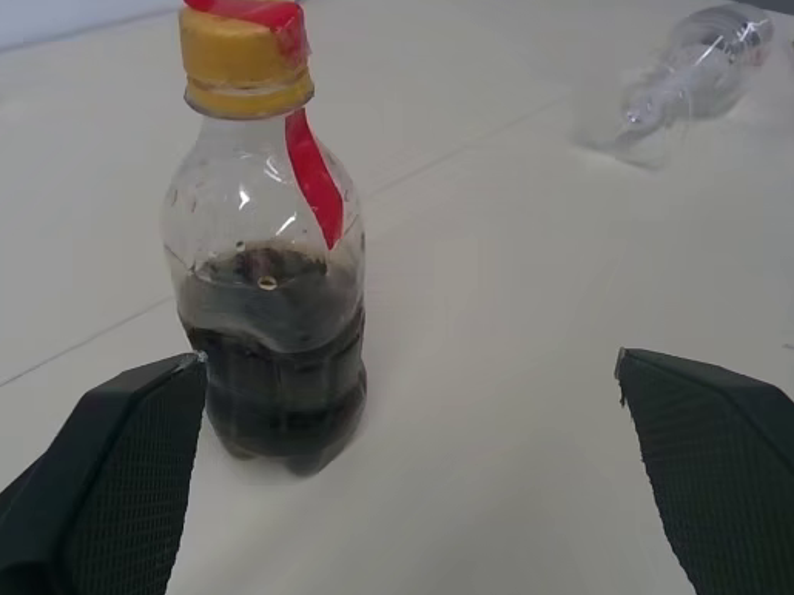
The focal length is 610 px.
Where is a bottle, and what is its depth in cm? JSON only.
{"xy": [264, 236], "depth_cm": 16.9}
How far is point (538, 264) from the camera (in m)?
0.32
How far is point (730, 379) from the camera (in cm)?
7.9
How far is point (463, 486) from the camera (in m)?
0.23
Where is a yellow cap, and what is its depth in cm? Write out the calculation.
Pixel: (242, 42)
Edge pixels: (182, 55), (306, 44)
Apparent span = √((306 - 182)² + (55 - 44)²) = 124 px
Actual span ≈ 3.0 cm
Distance from the camera = focal length × actual span / apparent span = 610 × 3.0 / 124 = 14.8 cm
